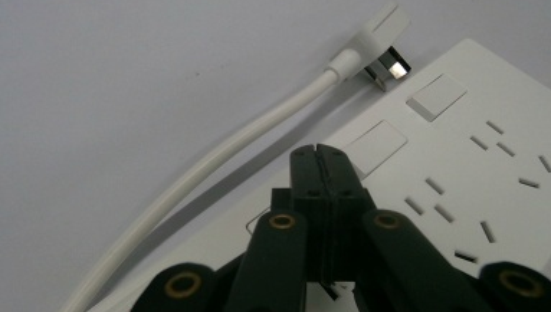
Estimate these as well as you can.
**Question:** what is distance between the angled white plug at [376, 42] and the spot at [28, 276]
A rough figure will do.
**Answer:** 179 millimeters

**Question:** the camera and the spot at [435, 92] more than 80 millimeters apart? Answer yes or no.
**Answer:** yes

**Question:** What's the front-to-back distance from the spot at [28, 276] to the angled white plug at [376, 42], relative to the camera? A rough figure will do.
**Answer:** 26 millimeters

**Question:** Would you say the spot at [98, 111] sits under 81 millimeters away from the camera? Answer yes or no.
**Answer:** no

**Question:** Camera-wise, the spot at [415, 308] or the spot at [232, 242], which is closer?
**Answer:** the spot at [415, 308]

**Question:** the camera and the spot at [104, 263] less than 160 millimeters apart? Answer yes or no.
**Answer:** yes

**Question:** Report the depth value at the spot at [376, 196]. A rough figure will do.
**Answer:** 116 millimeters

**Question:** Roughly how far is the spot at [98, 111] from the spot at [415, 308] in the actual scene? A rough figure will do.
**Answer:** 168 millimeters

